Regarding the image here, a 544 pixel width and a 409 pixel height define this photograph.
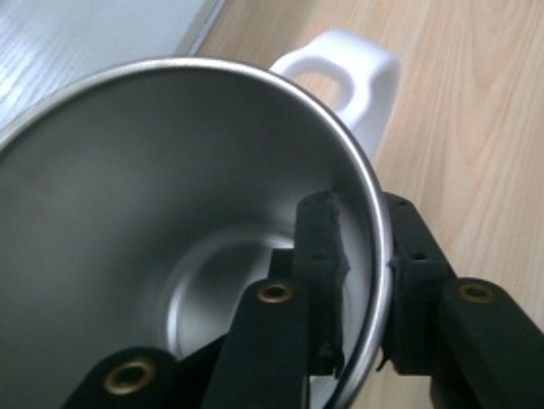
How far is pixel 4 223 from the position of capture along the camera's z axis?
0.374 ft

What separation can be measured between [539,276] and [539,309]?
0.013m

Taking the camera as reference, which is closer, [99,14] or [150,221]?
[150,221]

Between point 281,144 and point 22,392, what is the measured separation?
9.1cm

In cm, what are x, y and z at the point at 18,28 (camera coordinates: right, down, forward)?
(-13.9, -9.7, 24.3)

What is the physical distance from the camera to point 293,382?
5.3 cm

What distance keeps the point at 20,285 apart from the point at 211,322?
0.226 feet

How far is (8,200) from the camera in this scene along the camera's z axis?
0.114 metres

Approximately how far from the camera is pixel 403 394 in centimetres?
15.1

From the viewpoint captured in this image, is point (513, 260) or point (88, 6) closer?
point (513, 260)

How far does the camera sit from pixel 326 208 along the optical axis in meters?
0.097

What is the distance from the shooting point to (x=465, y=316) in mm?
62

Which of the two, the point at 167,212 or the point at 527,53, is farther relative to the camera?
the point at 527,53

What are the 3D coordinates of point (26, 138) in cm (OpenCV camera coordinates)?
(-6.0, -1.6, 11.0)

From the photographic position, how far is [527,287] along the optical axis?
0.157 m

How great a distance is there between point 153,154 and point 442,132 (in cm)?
12.9

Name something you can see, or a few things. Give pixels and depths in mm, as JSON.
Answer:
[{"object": "mug", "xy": [134, 247], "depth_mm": 160}]

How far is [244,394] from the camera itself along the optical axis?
5.2 cm
